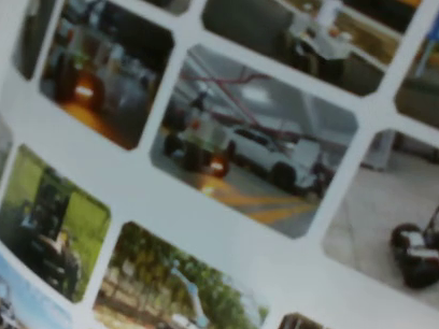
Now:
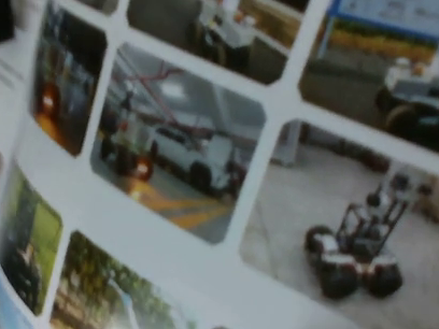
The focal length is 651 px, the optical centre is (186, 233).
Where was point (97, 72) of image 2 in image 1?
[160, 70]
